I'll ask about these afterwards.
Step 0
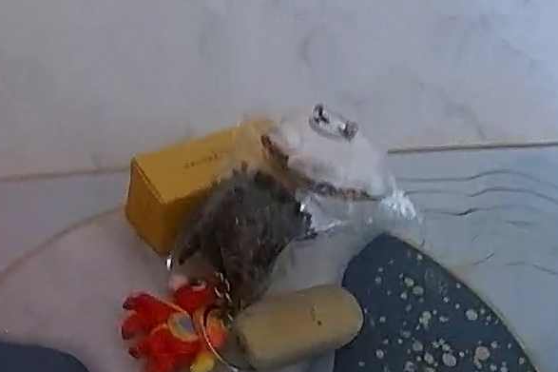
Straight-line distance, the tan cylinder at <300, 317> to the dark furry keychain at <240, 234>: 4 centimeters.
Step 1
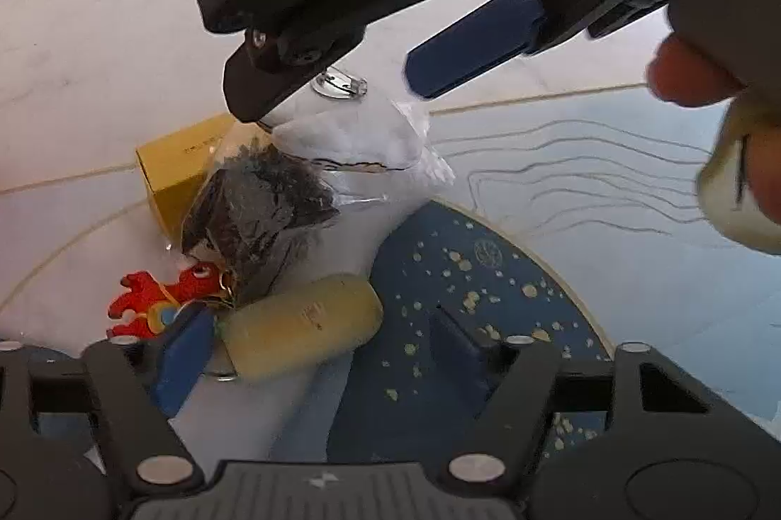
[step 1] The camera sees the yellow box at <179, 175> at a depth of 19 centimeters.
